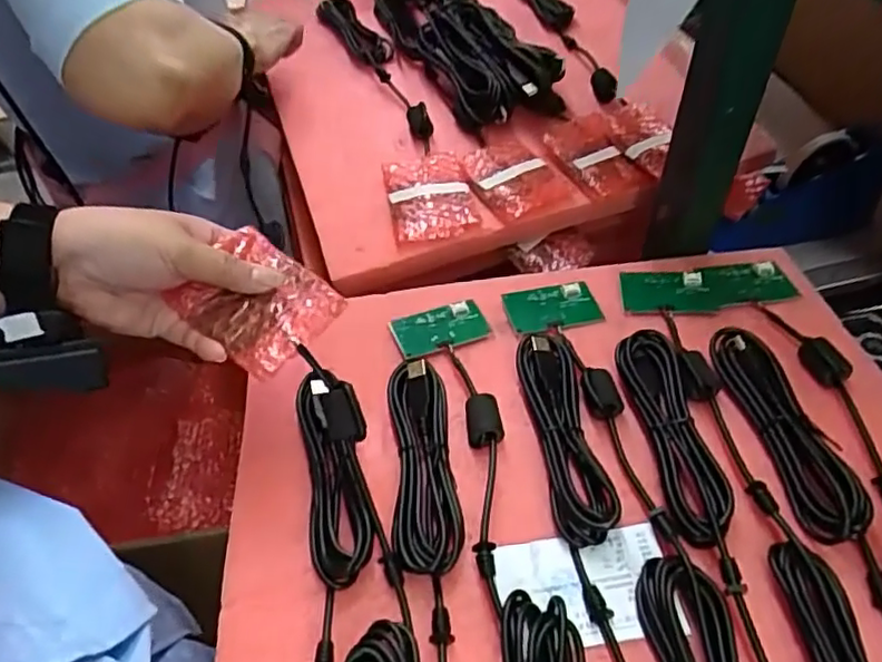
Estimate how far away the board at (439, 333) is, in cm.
50.4
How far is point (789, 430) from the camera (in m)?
0.405
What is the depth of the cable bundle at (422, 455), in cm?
42.0
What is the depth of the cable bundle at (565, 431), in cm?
43.0
